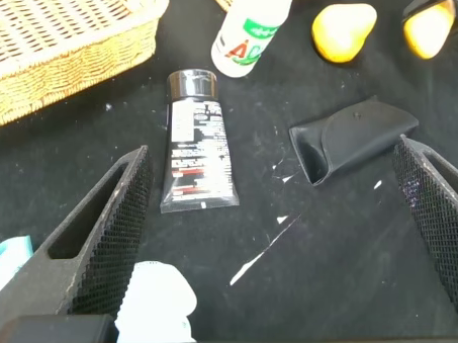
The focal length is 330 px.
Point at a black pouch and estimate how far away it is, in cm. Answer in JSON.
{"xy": [344, 139], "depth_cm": 37.3}
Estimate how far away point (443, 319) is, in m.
0.370
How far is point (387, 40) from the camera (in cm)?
51.2
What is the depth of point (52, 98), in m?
0.284
